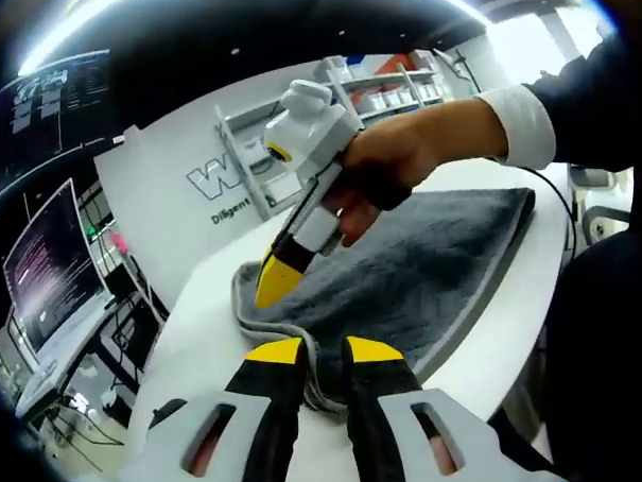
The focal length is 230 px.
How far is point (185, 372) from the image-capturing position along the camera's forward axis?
213 millimetres

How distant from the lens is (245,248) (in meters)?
0.76

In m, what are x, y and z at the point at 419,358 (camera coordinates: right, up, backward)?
(0.062, -0.074, -0.118)

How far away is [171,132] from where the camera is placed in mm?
2141

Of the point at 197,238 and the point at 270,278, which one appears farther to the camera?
the point at 197,238

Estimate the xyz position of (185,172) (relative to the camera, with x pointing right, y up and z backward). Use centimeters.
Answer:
(-165.5, 83.3, -230.2)

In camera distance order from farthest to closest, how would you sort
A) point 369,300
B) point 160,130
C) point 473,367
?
point 160,130, point 369,300, point 473,367

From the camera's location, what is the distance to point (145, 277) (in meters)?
2.02

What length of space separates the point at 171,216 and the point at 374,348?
284.4 cm

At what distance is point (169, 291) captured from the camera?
2.26 metres

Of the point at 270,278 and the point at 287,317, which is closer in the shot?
the point at 270,278

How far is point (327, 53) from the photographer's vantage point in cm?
272.4

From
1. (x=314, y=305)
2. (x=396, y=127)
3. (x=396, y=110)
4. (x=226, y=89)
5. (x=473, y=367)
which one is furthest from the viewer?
(x=396, y=110)

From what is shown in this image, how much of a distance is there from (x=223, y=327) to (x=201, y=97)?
3.19m

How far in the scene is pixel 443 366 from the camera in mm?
107

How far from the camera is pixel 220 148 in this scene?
8.099ft

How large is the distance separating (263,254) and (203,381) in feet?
1.30

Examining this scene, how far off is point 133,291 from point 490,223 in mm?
2963

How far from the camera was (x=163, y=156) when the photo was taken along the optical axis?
7.011 feet

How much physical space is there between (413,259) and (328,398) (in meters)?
0.16

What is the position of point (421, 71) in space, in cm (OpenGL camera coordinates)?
(189.7, 316.2, -302.0)

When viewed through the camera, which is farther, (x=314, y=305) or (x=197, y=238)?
(x=197, y=238)

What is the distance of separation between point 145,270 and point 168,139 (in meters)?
1.63
